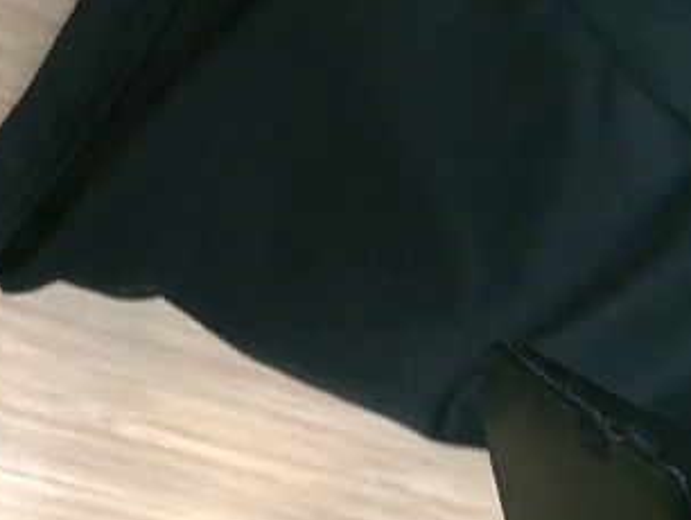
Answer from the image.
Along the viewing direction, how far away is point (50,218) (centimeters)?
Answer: 16.2 centimeters
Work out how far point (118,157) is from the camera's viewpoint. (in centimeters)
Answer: 15.9 centimeters
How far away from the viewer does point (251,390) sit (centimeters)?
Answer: 19.1 centimeters
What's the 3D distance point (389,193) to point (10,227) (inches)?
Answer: 2.8 inches
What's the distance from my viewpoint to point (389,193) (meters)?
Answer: 0.172 meters
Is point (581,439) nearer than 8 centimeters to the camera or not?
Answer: no
